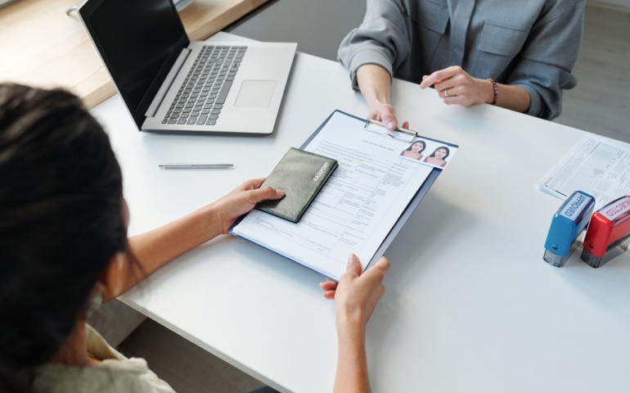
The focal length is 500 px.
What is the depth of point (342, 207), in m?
0.806
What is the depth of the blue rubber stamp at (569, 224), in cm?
72.3
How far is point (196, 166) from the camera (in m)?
0.947
